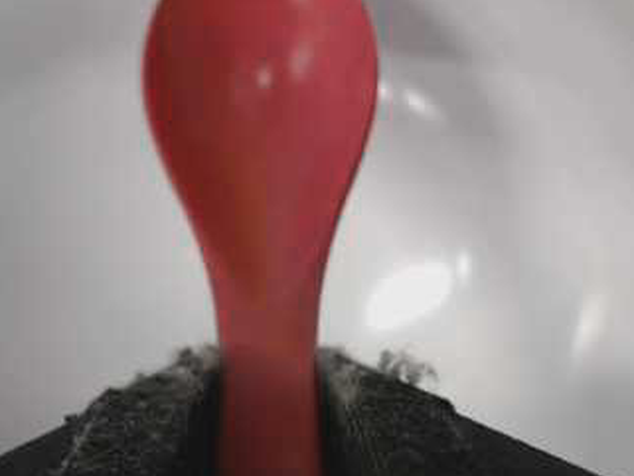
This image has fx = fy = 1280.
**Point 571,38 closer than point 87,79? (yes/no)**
Yes

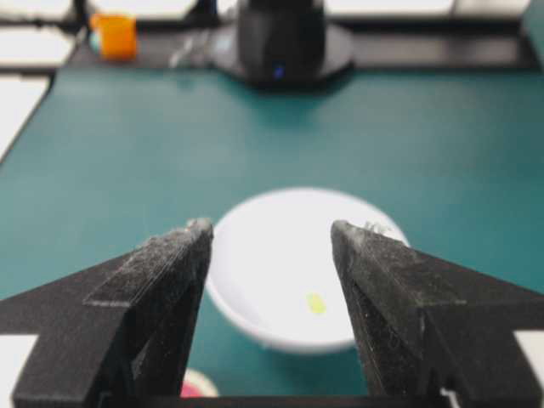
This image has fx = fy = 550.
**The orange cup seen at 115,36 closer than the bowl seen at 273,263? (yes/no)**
No

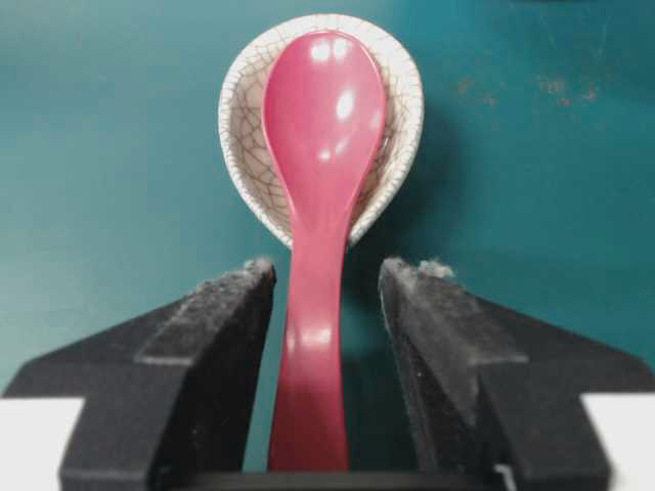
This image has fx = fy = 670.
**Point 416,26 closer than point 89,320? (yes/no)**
No

